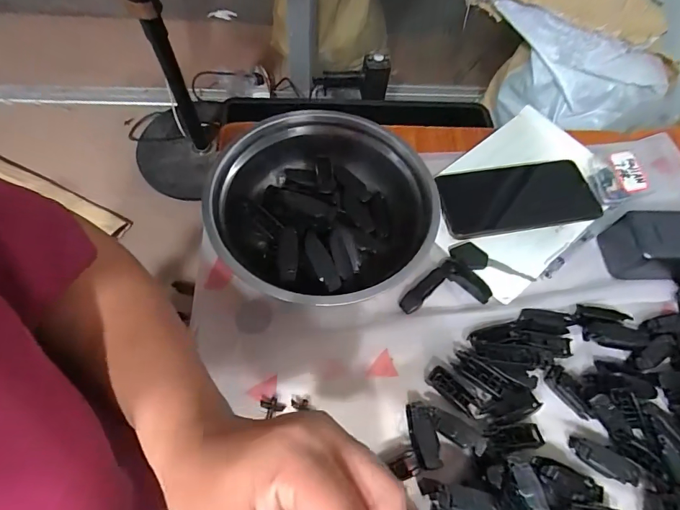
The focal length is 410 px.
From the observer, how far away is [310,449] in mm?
161

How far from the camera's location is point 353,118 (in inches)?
15.88

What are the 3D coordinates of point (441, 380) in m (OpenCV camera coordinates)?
(0.085, 0.105, 0.339)

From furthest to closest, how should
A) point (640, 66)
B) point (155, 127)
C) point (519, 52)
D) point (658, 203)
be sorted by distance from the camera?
point (155, 127) → point (519, 52) → point (640, 66) → point (658, 203)

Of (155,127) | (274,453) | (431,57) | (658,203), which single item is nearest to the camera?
(274,453)

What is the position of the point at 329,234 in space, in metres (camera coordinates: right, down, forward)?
(-0.009, -0.018, 0.363)

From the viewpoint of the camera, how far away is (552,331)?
1.189ft

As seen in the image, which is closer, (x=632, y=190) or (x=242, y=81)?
(x=632, y=190)

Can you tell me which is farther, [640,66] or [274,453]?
[640,66]

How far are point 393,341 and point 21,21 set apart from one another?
1.80 metres

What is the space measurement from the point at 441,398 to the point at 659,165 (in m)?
0.38

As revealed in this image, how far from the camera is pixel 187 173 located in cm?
110.9

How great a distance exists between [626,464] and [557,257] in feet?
0.60

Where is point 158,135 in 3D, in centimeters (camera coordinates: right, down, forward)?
(-50.8, -33.4, 113.7)

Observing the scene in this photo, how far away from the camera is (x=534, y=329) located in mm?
362

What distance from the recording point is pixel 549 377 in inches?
13.43

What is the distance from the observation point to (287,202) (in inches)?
14.76

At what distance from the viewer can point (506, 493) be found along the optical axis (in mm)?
284

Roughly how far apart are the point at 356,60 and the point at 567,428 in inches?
46.35

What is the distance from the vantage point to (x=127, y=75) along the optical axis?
1514mm

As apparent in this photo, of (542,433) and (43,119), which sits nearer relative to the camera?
(542,433)

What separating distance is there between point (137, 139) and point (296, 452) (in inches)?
48.04
